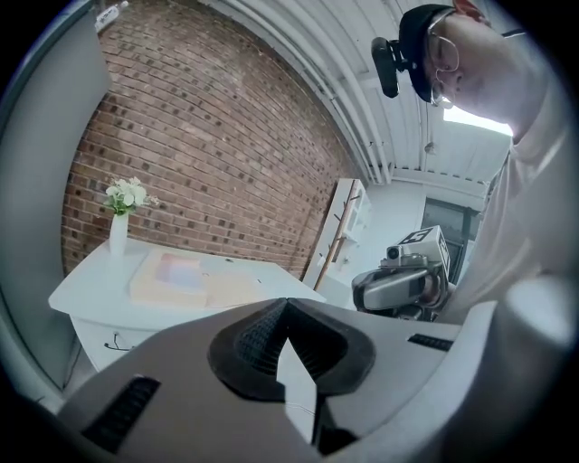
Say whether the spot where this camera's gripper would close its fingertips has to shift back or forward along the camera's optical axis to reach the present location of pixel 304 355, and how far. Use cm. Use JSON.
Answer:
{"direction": "back", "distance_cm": 3.0}

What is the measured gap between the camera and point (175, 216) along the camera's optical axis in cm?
68.5

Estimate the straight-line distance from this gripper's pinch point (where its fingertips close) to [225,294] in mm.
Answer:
527

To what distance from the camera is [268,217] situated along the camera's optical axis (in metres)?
1.145

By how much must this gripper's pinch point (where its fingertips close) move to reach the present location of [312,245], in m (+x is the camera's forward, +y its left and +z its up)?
(1.571, -0.319, -0.131)

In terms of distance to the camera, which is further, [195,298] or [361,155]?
[361,155]

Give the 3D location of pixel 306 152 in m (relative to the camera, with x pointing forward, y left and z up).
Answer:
(1.236, -0.196, 0.777)

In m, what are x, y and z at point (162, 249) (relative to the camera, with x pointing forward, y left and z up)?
(0.627, 0.715, -0.106)

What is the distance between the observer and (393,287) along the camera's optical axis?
11.4 cm

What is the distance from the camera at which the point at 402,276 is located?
12.2cm

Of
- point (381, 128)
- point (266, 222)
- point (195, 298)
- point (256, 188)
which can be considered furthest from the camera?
point (381, 128)

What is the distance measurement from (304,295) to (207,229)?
2.471ft

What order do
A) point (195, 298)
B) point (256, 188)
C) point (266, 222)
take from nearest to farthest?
point (195, 298) < point (256, 188) < point (266, 222)

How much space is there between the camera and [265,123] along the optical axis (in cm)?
88.9

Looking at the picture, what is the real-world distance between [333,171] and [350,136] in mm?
662

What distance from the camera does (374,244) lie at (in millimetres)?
2113

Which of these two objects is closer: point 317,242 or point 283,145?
point 283,145

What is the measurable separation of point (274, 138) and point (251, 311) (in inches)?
47.40

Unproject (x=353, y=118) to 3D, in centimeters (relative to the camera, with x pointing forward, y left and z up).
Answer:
(120.5, -76.3, 129.1)

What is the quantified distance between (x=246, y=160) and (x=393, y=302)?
3.434 ft

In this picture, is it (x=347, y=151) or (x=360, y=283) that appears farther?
(x=347, y=151)

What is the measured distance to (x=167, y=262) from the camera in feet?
1.716

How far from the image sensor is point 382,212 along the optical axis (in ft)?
7.187

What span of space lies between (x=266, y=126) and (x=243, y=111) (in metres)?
0.205

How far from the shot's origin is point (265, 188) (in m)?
1.057

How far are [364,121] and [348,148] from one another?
0.494 m

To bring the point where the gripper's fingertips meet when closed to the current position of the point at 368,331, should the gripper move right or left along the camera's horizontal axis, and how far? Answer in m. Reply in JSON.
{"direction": "right", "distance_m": 0.030}
